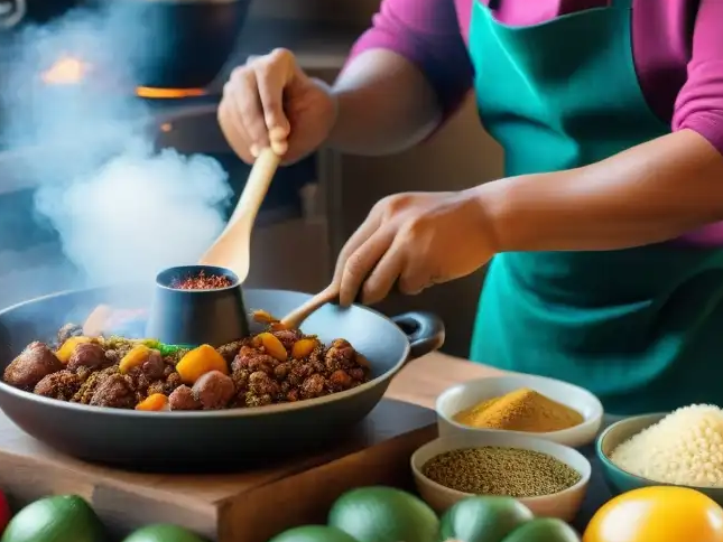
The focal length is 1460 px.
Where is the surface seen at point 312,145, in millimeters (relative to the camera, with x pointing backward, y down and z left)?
(-1818, -157, 61)

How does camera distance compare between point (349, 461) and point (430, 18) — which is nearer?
point (349, 461)

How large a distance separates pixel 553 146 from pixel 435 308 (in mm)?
1210

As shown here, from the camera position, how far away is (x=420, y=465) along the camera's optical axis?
4.27 feet

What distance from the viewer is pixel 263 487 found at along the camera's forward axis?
1.20 meters

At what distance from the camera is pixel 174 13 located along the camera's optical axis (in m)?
2.64

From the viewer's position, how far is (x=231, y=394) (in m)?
1.25

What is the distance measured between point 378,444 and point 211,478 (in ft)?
0.55

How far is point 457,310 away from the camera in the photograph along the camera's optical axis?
3060mm

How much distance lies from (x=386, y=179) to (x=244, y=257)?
1404mm

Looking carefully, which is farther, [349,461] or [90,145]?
[90,145]

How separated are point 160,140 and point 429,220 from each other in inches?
50.4

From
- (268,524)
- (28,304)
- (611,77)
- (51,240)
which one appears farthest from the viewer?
(51,240)

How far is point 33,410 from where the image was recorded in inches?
48.2

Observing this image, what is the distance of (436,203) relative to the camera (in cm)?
146

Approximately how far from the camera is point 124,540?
1.18 meters

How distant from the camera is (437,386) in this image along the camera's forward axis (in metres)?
1.77

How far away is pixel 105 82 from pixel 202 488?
1.68 m

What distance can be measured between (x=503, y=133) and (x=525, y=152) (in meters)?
0.05

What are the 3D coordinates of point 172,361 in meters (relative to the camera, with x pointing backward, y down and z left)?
(-1.32, 0.08, 0.17)

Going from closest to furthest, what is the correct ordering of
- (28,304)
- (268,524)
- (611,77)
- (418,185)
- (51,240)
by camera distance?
(268,524)
(28,304)
(611,77)
(51,240)
(418,185)

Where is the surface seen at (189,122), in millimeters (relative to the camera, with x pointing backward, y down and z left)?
(-2677, -272, 314)

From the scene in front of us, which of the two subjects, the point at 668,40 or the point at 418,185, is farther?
the point at 418,185
